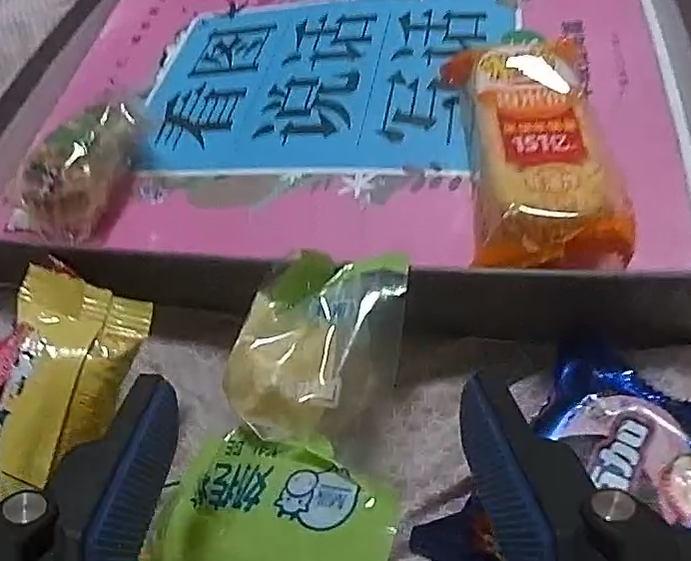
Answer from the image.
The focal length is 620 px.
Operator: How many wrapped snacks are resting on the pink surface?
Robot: Two.
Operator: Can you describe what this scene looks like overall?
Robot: Several wrapped snacks are spread out on a pale cloth and on a pink panel with a dark raised edge. The panel has a blue area with large Chinese characters. Two dark gripper fingers reach in from the bottom of the view.
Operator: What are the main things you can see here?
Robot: Wrapped snacks, a pink and blue printed panel, a pale cloth and two gripper fingers.
Operator: What is the true 3D distance from the point seen at (661,448) to the point seen at (76,169), in m?
Robot: 0.209
